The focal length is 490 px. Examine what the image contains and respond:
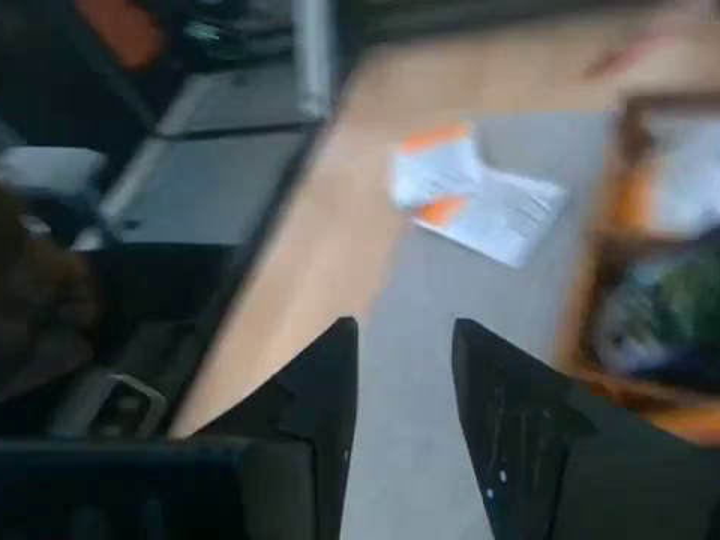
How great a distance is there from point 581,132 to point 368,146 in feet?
0.567

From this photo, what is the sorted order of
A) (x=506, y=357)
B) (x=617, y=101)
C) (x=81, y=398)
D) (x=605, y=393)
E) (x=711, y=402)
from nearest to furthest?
1. (x=506, y=357)
2. (x=711, y=402)
3. (x=605, y=393)
4. (x=81, y=398)
5. (x=617, y=101)

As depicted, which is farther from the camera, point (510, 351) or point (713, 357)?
point (713, 357)

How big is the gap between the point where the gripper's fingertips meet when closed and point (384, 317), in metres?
0.209

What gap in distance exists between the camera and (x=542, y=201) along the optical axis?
1.049 ft

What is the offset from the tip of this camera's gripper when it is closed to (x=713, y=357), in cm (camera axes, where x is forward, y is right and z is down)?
(6.9, 11.9, 1.4)

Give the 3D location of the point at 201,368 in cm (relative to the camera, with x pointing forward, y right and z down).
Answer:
(35.3, -11.4, 7.1)

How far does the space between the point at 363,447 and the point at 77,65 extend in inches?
89.53

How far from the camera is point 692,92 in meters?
0.250

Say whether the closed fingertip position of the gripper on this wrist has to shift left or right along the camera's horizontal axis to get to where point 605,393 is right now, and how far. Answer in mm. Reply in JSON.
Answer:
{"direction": "right", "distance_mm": 91}

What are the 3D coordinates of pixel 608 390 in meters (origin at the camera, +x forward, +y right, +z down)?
(0.201, 0.103, 0.050)

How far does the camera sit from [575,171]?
1.064 ft

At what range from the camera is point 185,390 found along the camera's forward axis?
34.1cm

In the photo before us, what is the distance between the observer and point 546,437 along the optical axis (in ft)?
0.217

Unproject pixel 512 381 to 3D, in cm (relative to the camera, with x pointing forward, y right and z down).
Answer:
(7.7, 2.4, 1.8)

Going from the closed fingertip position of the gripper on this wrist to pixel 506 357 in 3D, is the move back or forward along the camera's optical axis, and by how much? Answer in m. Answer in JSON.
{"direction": "back", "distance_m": 0.024}

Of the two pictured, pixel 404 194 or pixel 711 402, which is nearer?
pixel 711 402

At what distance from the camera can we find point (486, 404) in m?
0.088

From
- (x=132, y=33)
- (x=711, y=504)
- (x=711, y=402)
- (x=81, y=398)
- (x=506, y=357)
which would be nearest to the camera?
(x=711, y=504)

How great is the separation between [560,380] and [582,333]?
6.33 inches

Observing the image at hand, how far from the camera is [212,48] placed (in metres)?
0.614

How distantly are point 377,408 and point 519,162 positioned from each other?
7.85 inches

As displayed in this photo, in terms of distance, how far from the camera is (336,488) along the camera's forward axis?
0.080m

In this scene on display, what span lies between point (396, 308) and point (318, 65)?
27.6 centimetres

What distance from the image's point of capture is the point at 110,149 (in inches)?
84.16

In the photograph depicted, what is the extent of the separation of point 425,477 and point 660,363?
125 mm

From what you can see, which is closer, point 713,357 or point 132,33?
point 713,357
